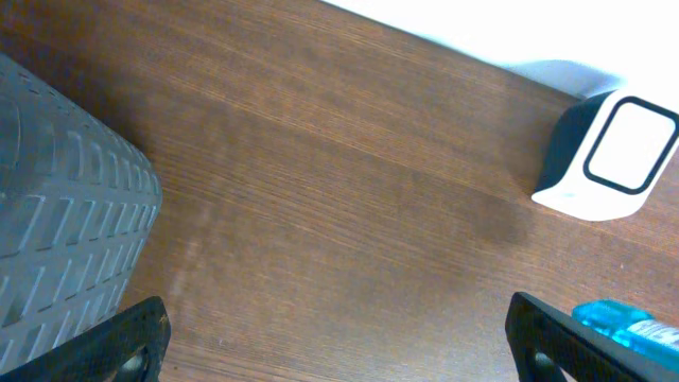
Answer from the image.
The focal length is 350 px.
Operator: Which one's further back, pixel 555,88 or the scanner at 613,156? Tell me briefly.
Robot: Pixel 555,88 is deeper.
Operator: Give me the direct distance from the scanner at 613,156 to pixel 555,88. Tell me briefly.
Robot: Best guess: 12.4 cm.
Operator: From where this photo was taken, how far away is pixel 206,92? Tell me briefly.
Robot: 36.9 cm or so.
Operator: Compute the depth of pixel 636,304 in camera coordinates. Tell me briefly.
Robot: It's 40.6 cm away.
